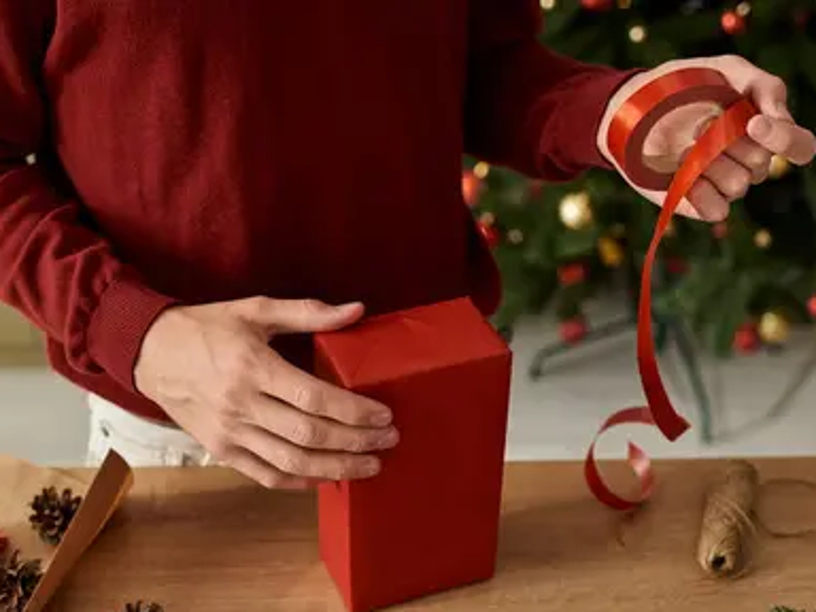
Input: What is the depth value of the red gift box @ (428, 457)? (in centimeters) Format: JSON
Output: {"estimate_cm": 110.8}
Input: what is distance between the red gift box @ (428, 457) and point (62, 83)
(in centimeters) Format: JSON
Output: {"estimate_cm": 35.4}
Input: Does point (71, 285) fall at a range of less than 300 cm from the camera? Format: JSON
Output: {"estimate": true}
